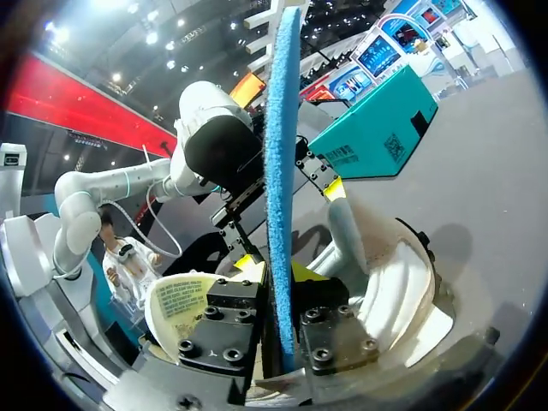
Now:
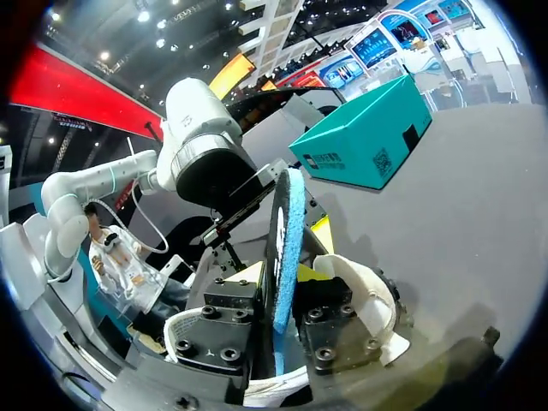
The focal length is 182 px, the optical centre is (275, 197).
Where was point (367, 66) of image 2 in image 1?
[375, 75]
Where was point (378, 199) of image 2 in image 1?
[395, 184]
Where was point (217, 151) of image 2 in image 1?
[223, 117]
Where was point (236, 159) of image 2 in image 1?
[242, 126]
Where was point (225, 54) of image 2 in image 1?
[235, 73]
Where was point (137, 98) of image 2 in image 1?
[152, 119]
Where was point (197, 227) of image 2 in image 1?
[213, 243]
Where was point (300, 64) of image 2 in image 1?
[310, 80]
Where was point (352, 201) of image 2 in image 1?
[368, 191]
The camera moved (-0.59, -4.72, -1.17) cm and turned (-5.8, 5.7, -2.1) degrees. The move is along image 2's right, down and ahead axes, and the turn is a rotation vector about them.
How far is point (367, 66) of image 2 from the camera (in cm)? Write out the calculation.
Same point in image 1: (375, 75)
Lens distortion: too large to triangulate
Depth ≈ 502.3 cm
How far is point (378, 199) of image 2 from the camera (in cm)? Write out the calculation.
Same point in image 1: (395, 184)
Lens distortion: too large to triangulate
Depth ≈ 29.4 cm
